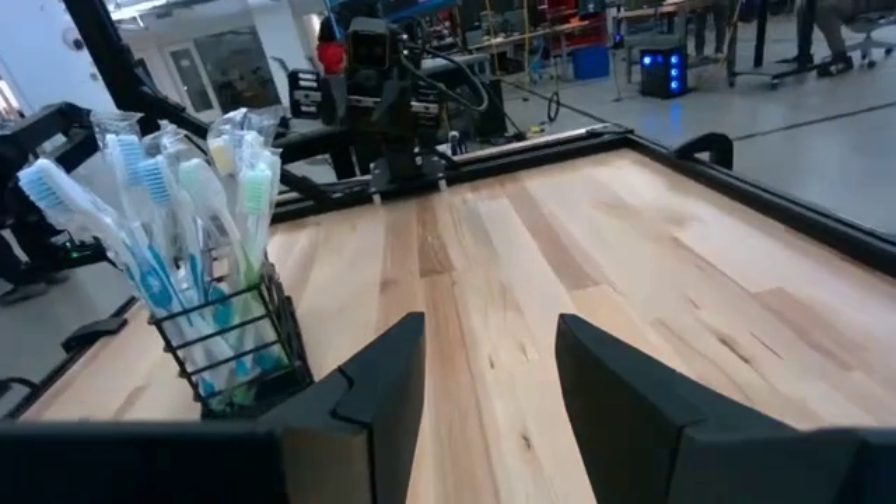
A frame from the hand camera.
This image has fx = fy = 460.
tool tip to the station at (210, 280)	10.2 inches
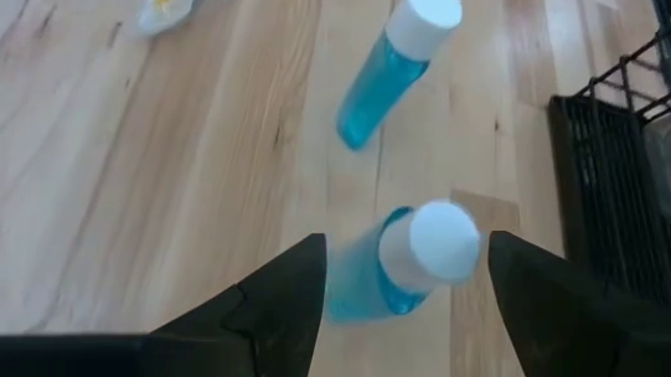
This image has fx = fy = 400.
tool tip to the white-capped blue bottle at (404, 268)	0.3 inches
